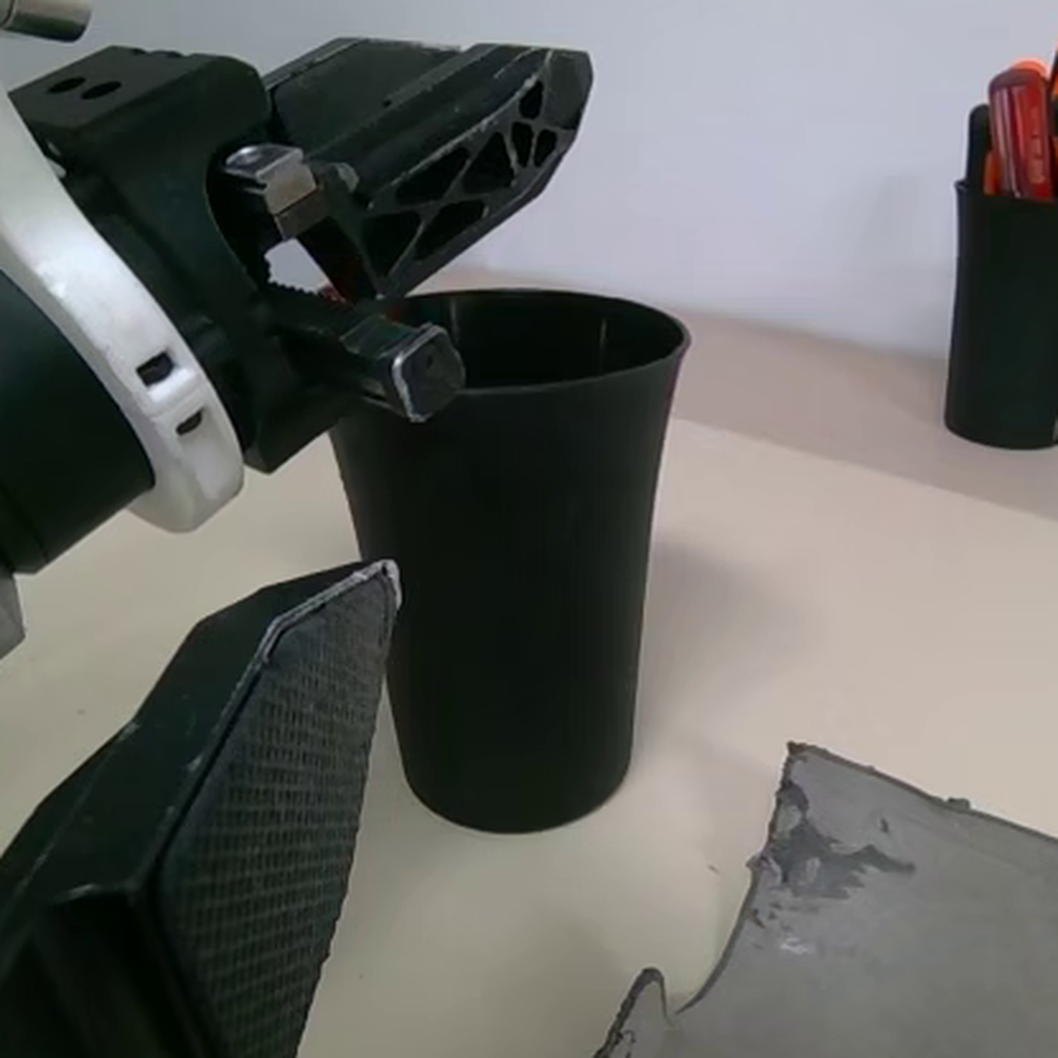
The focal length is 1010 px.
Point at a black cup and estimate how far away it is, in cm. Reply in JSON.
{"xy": [504, 578], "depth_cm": 20.5}
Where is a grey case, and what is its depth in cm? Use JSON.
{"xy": [975, 998], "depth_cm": 19.6}
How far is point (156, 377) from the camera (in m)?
0.128
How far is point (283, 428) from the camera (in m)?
0.149
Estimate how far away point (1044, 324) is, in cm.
46.3
